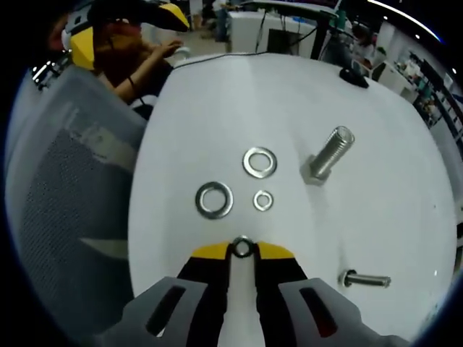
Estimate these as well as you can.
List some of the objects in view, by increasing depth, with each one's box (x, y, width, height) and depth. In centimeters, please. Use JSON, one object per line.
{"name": "silver metal washer", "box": [232, 236, 23, 22], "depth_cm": 12.4}
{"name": "silver metal bolt", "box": [301, 126, 54, 59], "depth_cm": 13.0}
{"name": "silver metal washer", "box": [195, 181, 39, 39], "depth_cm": 14.4}
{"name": "silver metal washer", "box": [243, 147, 34, 32], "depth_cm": 15.0}

